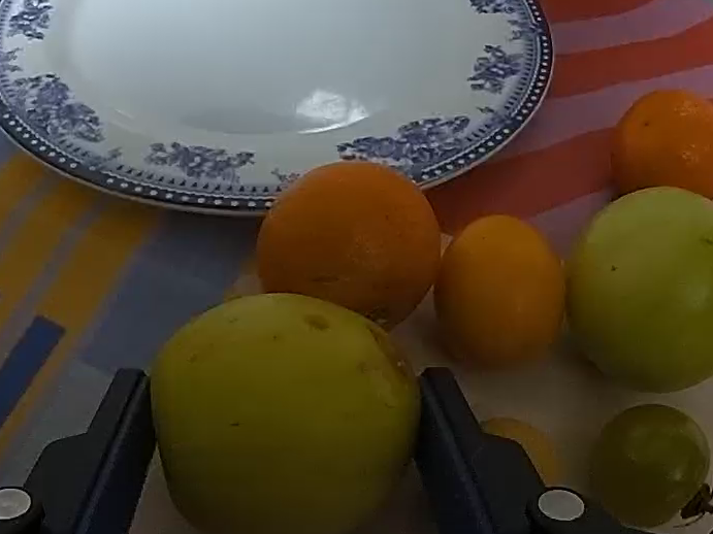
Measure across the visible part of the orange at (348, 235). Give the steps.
Real size ≈ 3.7 cm
Edge pixels: (270, 211), (437, 263)
Apparent size = √((437 − 270)² + (263 − 211)²) = 175 px
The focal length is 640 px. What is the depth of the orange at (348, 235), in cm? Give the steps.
Distance from the camera = focal length × real size ÷ apparent size = 640 × 3.7 ÷ 175 = 13.5 cm
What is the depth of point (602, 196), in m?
0.184
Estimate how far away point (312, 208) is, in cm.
13.0
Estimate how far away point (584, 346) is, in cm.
13.1
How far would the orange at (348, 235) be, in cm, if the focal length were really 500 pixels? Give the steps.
Distance from the camera = focal length × real size ÷ apparent size = 500 × 3.7 ÷ 175 = 10.6 cm
